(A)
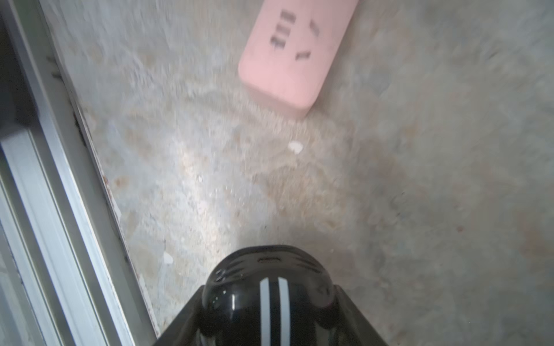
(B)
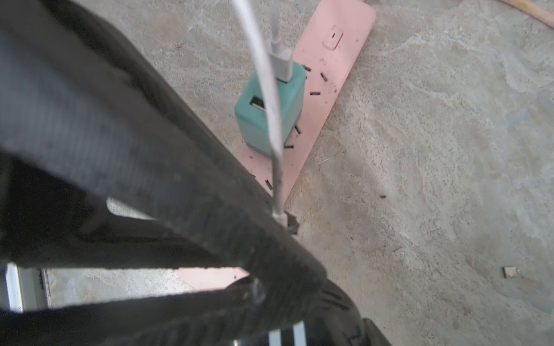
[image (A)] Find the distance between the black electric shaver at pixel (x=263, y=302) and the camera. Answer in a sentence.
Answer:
The black electric shaver at pixel (x=263, y=302) sits about 6.4 cm away.
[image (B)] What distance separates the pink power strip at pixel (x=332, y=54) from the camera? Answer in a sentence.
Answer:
It's about 18.8 cm away.
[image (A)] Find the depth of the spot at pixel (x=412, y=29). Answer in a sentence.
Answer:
I'd say 12.6 cm.
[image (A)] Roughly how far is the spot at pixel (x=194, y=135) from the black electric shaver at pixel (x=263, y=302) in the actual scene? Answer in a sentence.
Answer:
They're about 10.6 cm apart.
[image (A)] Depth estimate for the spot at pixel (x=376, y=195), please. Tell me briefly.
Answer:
Roughly 12.8 cm.
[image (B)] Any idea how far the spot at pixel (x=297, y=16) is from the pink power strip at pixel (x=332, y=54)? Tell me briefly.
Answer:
~6.9 cm
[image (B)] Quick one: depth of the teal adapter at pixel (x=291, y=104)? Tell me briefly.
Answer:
About 13.4 cm.
